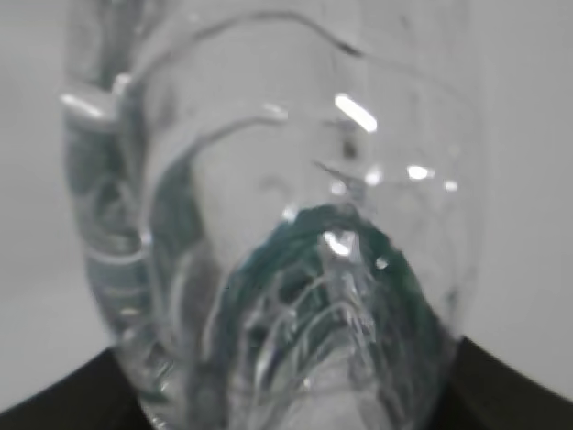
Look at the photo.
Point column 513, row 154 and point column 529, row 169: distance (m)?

0.016 m

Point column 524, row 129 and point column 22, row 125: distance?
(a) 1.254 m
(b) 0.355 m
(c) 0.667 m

b

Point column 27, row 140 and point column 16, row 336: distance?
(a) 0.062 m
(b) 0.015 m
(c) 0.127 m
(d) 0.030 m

c

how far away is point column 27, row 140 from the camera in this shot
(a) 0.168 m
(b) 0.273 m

b

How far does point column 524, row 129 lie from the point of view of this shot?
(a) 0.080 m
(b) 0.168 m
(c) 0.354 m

c

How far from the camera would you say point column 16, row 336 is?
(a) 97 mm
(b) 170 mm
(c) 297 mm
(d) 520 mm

c

